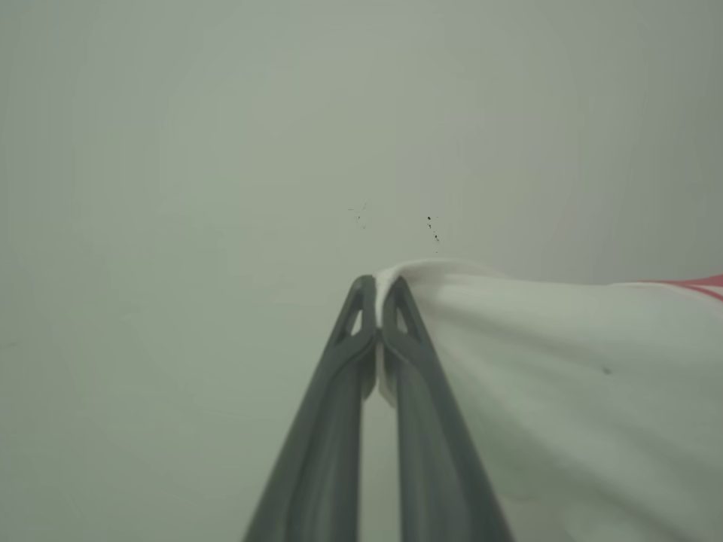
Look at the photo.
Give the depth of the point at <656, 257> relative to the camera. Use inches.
About 18.0 inches

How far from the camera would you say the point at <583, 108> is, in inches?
About 19.3 inches

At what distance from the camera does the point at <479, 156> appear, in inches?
About 18.7 inches

